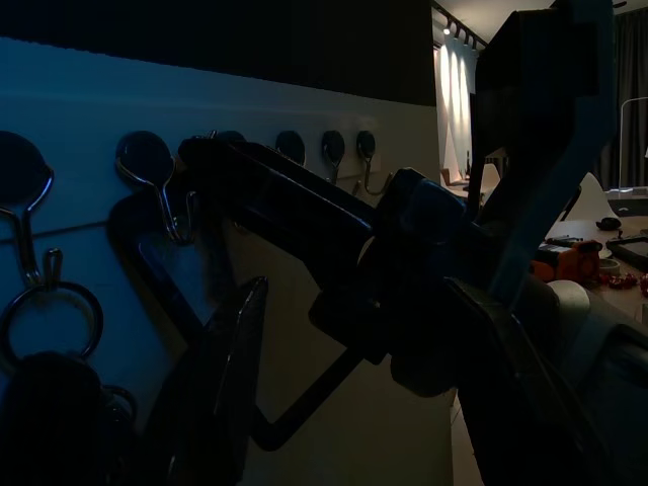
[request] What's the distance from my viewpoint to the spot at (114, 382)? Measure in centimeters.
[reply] 12.9 cm
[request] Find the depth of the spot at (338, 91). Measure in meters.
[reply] 0.241 m
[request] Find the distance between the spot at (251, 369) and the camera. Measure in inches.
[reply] 3.6 in
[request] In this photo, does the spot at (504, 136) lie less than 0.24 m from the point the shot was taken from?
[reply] Yep
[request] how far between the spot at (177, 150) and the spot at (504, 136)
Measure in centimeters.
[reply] 10.9 cm
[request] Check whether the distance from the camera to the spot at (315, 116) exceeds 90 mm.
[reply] Yep
